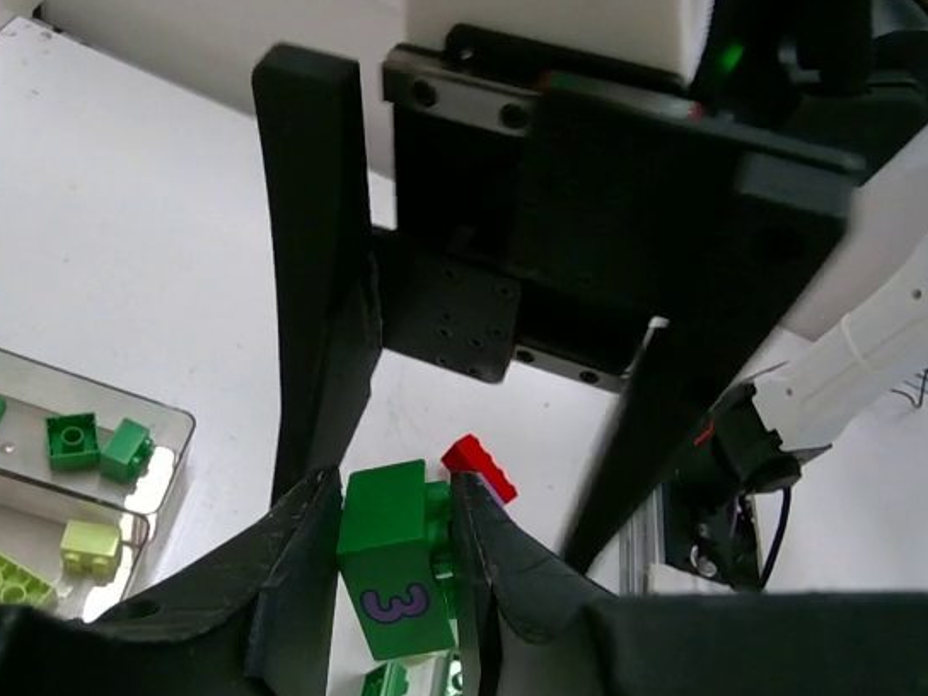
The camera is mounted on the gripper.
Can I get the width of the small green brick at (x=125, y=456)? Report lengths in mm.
28 millimeters or so.
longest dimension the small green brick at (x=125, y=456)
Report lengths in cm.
Estimated 4.3 centimeters.
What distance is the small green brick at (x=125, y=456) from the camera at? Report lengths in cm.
Close to 44.4 centimeters.
